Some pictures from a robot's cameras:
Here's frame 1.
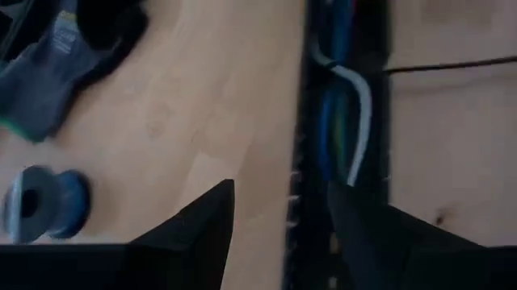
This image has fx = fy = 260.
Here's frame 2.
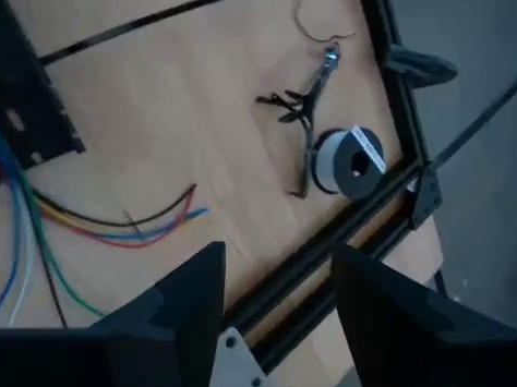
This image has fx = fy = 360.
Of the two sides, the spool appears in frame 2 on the right.
